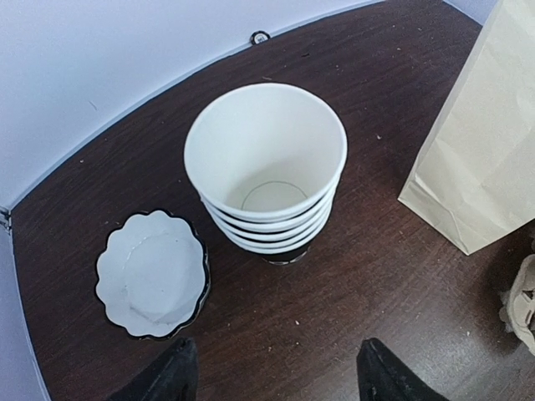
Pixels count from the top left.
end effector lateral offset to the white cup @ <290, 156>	Right: 9 millimeters.
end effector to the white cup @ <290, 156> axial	146 millimeters.
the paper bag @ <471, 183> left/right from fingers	Right: 165 millimeters.
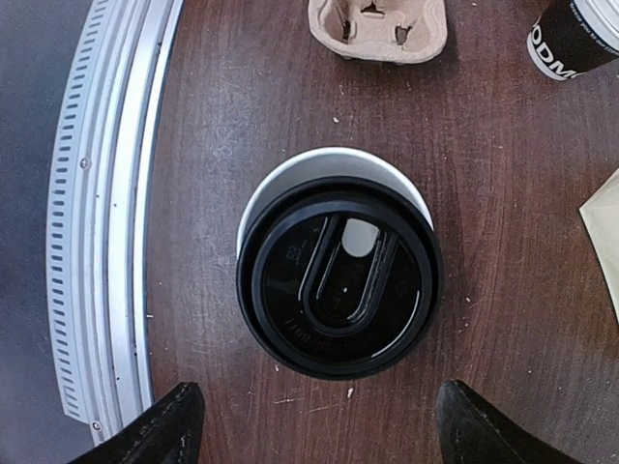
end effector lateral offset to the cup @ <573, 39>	Right: 208 millimeters.
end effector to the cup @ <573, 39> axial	162 millimeters.
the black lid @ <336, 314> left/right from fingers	Right: 7 millimeters.
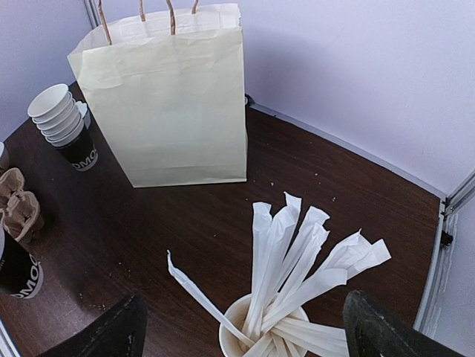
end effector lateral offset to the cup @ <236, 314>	Left: 7 millimeters.
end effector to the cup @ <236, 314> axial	91 millimeters.
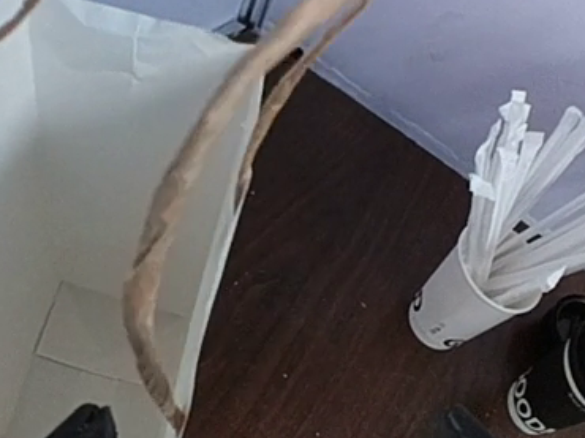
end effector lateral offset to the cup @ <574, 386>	Right: 245 millimeters.
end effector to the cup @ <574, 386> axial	188 millimeters.
